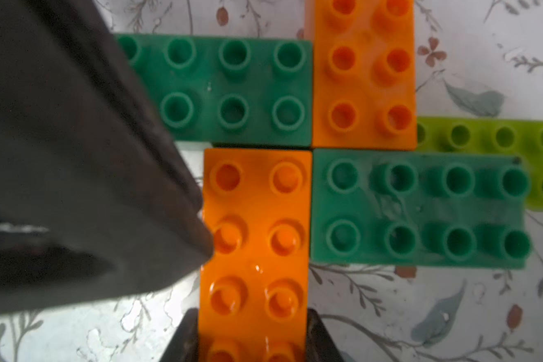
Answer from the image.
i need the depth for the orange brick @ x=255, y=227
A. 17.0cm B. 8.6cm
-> B
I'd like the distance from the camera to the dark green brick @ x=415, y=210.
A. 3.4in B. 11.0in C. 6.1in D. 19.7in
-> A
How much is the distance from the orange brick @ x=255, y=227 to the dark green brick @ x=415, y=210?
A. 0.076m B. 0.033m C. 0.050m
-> C
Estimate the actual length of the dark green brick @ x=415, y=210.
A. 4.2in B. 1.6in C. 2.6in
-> C
